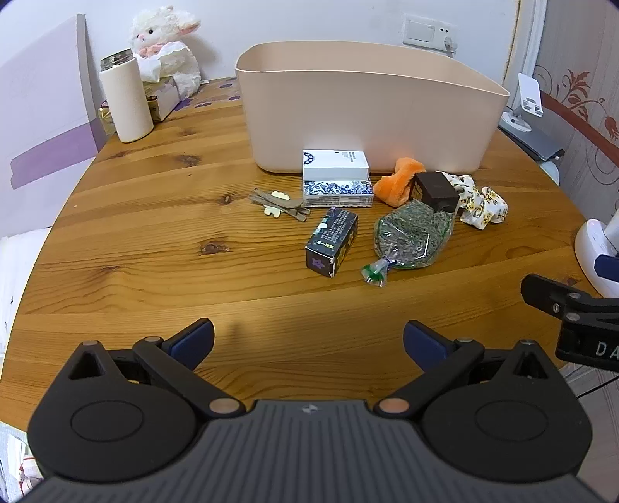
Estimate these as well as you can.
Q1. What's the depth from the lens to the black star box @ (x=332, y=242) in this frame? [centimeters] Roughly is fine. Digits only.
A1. 21

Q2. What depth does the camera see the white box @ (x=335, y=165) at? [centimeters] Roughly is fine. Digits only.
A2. 25

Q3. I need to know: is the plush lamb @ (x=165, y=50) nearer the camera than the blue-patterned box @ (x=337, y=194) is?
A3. No

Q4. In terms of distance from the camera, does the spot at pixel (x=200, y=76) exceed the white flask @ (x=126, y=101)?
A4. Yes

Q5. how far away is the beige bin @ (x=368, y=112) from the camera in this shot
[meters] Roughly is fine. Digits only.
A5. 0.24

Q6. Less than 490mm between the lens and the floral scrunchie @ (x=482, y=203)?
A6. Yes

